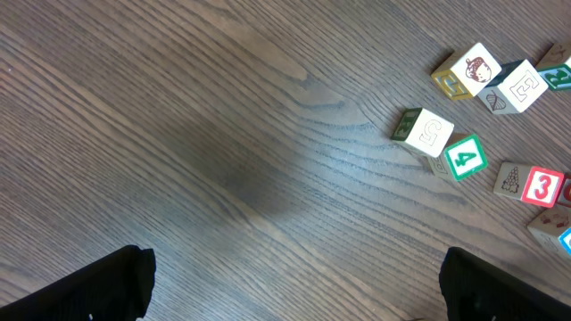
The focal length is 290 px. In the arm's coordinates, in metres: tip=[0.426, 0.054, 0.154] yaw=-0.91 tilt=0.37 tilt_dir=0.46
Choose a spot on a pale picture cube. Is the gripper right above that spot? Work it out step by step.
Pale picture cube: pixel (423, 132)
Spot straight below the gripper: (271, 183)
Error right in the image: about 0.118 m
Error up in the image: about 0.045 m
Image right, in the arm's axes = (cos(yaw), sin(yaw)) = (cos(-0.91), sin(-0.91)) = (0.614, -0.790)
Image up, in the arm's axes = (-sin(yaw), cos(yaw)) = (0.790, 0.614)
Move = error right * image right + error up * image up = 0.118 * (0.614, -0.790) + 0.045 * (0.790, 0.614) = (0.108, -0.066) m
New position = tip + move = (0.426, 0.054) + (0.108, -0.066) = (0.534, -0.012) m
Distance to move = sqrt(0.108^2 + (-0.066)^2) = 0.127 m
Lined up (within 0.02 m)? 0.127 >= 0.02, so no
